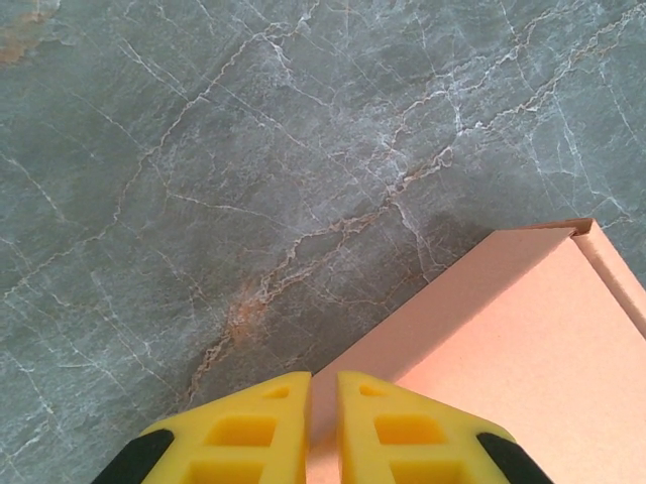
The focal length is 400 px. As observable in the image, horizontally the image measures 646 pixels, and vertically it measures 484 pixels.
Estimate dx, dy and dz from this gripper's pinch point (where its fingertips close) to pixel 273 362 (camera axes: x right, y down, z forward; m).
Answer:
(-0.016, 0.004, 0.036)

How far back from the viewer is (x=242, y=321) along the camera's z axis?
0.126 m

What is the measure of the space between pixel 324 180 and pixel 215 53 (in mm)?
50

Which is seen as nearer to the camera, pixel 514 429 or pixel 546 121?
pixel 514 429

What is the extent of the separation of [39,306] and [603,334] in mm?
154

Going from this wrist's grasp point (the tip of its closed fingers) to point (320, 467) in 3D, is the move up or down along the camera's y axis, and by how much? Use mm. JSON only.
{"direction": "down", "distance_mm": 18}

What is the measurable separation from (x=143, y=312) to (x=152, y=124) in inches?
2.21

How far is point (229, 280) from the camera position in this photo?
12.4 cm

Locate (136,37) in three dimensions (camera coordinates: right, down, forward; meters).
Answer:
(-0.052, -0.059, 0.113)

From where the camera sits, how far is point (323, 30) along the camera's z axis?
4.85 inches

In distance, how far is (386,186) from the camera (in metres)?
0.132

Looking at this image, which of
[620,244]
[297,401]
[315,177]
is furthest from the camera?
[620,244]

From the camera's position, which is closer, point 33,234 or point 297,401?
point 297,401

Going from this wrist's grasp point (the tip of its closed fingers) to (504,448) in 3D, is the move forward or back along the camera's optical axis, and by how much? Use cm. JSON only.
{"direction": "back", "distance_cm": 3.4}

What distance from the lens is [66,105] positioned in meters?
0.111

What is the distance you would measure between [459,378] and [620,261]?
51 millimetres

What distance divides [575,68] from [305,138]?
0.103 m

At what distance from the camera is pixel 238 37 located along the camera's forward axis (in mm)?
119

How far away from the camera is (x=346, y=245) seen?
13.1cm

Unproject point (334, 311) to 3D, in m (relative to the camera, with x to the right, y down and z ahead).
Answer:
(0.005, 0.023, 0.132)

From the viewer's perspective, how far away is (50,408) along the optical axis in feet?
0.385

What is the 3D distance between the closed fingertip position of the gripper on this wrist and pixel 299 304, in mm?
40

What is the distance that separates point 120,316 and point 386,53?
0.383ft

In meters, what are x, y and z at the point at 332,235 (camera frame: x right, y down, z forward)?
(0.005, -0.002, 0.130)

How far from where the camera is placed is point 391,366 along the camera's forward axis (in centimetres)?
10.1

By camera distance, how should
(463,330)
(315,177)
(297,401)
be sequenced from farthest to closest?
(315,177) → (463,330) → (297,401)
